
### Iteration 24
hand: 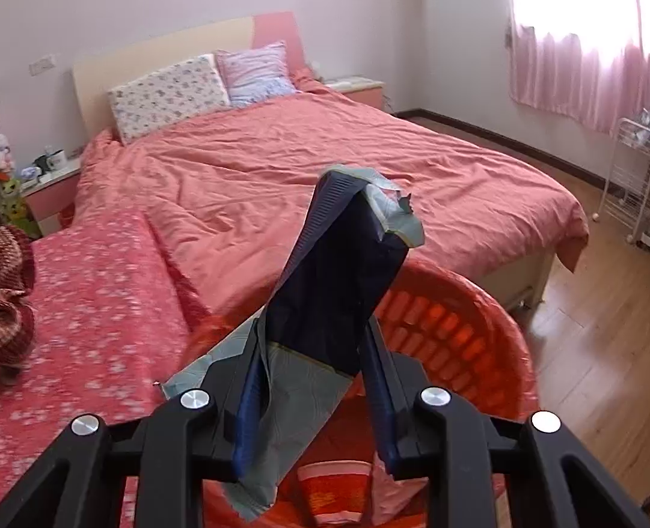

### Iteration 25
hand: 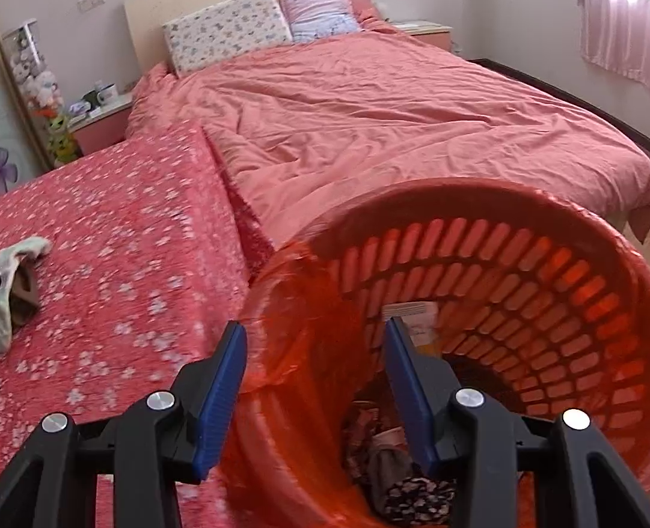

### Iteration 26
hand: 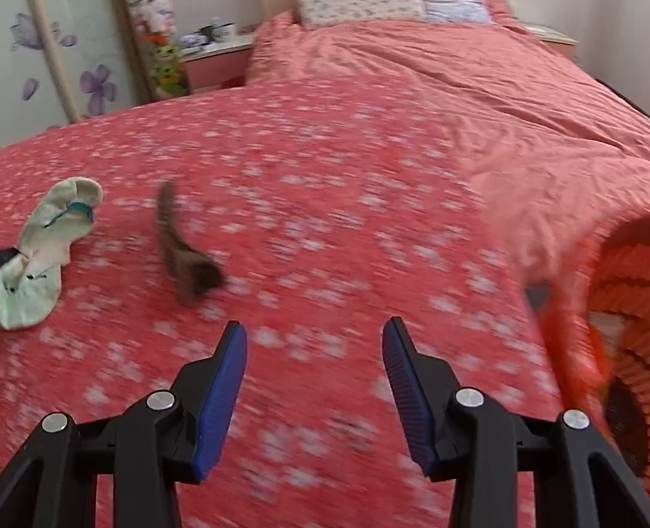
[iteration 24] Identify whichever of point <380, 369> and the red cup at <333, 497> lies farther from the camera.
The red cup at <333, 497>, I'd say.
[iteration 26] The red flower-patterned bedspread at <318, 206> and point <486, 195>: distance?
The distance is about 47.4cm.
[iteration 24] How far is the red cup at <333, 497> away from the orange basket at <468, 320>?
Looks like 24.8cm.
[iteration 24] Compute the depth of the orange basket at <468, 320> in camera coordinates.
Its depth is about 30.1cm.
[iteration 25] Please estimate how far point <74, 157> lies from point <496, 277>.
Roughly 235.8cm in a straight line.
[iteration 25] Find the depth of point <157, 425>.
It's about 6.9cm away.
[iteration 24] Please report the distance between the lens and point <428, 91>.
Somewhere near 276.8cm.
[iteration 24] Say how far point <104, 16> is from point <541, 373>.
The distance is about 272.5cm.
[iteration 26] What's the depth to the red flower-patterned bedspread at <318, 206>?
Looks like 24.8cm.
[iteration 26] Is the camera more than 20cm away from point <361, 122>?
Yes
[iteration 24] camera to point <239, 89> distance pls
Roughly 195.2cm.
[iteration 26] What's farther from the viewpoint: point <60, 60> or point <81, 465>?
Probably point <60, 60>.
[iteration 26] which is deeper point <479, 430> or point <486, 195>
That's point <486, 195>.
